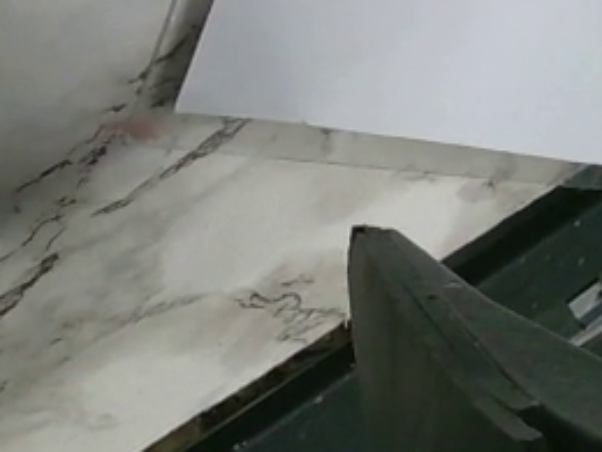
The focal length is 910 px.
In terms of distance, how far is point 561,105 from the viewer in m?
0.244

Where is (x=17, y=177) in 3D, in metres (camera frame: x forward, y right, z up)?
(0.146, -0.047, 0.008)

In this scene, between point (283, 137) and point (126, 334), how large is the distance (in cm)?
5.2

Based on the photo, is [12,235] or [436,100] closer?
[12,235]

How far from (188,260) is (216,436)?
0.231ft

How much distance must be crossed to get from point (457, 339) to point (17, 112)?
7.9 cm

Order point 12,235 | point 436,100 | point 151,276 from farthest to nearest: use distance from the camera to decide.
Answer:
point 436,100 → point 151,276 → point 12,235

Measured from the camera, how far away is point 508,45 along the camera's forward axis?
0.697 ft

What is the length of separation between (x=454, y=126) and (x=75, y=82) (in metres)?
0.105

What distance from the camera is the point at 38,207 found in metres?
0.153

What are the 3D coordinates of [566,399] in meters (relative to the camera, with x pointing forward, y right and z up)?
(0.081, 0.022, -0.015)

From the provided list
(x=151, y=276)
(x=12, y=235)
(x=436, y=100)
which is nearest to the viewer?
(x=12, y=235)

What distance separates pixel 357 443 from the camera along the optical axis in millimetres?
287

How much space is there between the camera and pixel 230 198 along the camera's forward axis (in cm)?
18.2

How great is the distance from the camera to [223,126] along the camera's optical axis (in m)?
0.169

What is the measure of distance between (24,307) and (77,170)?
0.030 m

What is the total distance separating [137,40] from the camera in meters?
0.145

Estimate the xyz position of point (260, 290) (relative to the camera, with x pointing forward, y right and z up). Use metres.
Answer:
(0.208, -0.010, -0.014)

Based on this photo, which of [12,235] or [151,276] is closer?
[12,235]

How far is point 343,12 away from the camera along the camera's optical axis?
0.563 feet

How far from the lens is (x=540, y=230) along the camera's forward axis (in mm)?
286
